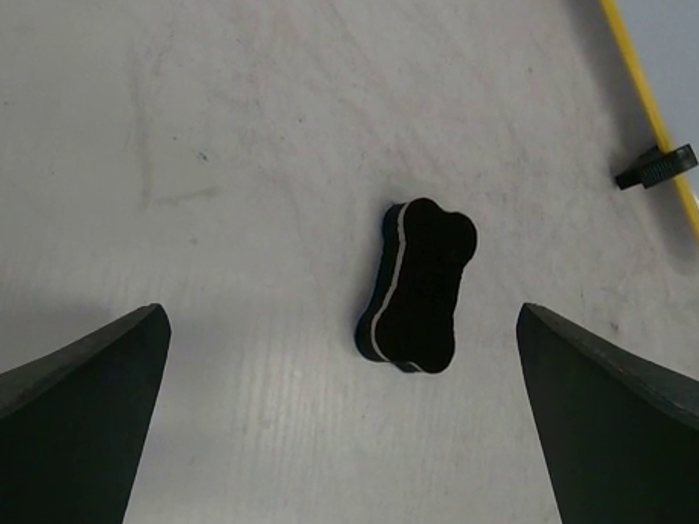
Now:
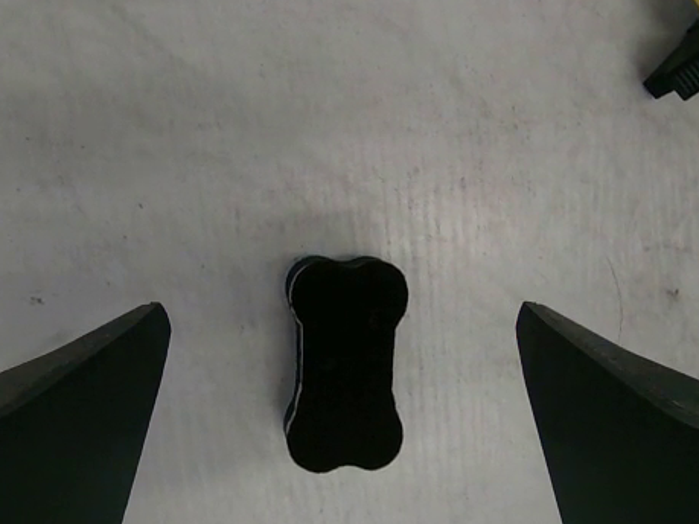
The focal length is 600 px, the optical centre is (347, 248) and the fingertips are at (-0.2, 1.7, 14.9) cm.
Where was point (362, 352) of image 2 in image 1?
[441, 275]
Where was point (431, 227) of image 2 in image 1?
[480, 218]
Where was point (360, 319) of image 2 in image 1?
[444, 250]
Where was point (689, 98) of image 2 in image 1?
[647, 188]
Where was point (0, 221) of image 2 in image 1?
[197, 87]
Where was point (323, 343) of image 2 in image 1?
[419, 257]
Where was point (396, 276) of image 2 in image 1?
[472, 228]
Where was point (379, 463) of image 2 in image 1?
[435, 369]
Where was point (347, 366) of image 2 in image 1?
[430, 282]
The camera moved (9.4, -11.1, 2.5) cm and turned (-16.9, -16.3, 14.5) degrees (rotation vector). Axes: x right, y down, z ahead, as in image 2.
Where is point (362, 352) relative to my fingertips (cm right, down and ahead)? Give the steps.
Same point in image 1: (441, 275)
Lens distortion: small
Corrected for the turn = (441, 275) rotated by (16.9, 16.3, -14.5) degrees = (616, 37)
Parallax in y = 37 − 352 = -315 px
Pixels from centre = 37 − 248 = -211 px
Depth = (focal length × move down − pixels from centre × move ahead) / parallax = (600 × (-11.1) − (-211) × 2.5) / (-315) = (-6660 − (-527.5)) / (-315) = -6132.5 / (-315) = 19.5 cm
Right of the camera = (x − centre x) × depth / focal length = (362 − 347) × 19.5 / 600 = 0.5 cm
Down from the camera = (y − centre y) × depth / focal length = (352 − 248) × 19.5 / 600 = 3.4 cm
From the fingertips = (right, down, depth) − fingertips = (0.5, 3.4, 19.5) − (-0.2, 1.7, 14.9) = (0.7, 1.7, 4.6) cm
Would the fingertips close on that exact spot? no
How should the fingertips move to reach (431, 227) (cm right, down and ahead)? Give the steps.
Same point in image 1: (480, 218)
Lens distortion: small
Corrected for the turn = (480, 218) rotated by (16.9, 16.3, -14.5) degrees = (655, -46)
Parallax in y = -46 − 227 = -273 px
Pixels from centre = -46 − 248 = -294 px
Depth = (focal length × move down − pixels from centre × move ahead) / parallax = (600 × (-11.1) − (-294) × 2.5) / (-273) = (-6660 − (-735)) / (-273) = -5925 / (-273) = 21.7 cm
Right of the camera = (x − centre x) × depth / focal length = (431 − 347) × 21.7 / 600 = 3.0 cm
Down from the camera = (y − centre y) × depth / focal length = (227 − 248) × 21.7 / 600 = -0.8 cm
From the fingertips = (right, down, depth) − fingertips = (3.0, -0.8, 21.7) − (-0.2, 1.7, 14.9) = (3.2, -2.5, 6.8) cm
Would the fingertips close on that exact spot? no
